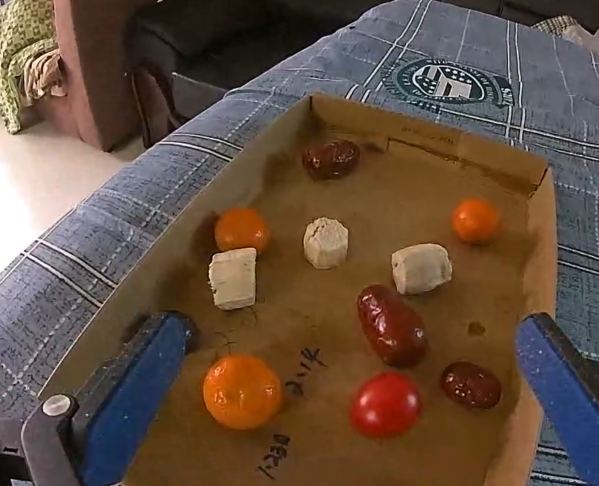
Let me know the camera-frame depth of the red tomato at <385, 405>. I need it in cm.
about 17.0 centimetres

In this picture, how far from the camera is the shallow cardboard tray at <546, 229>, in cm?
about 23.5 centimetres

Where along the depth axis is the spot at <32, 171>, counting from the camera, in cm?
about 152.4 centimetres

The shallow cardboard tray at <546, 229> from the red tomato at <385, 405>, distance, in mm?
about 160 millimetres

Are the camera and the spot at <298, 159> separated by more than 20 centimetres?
yes

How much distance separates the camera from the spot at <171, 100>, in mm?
about 1334 millimetres

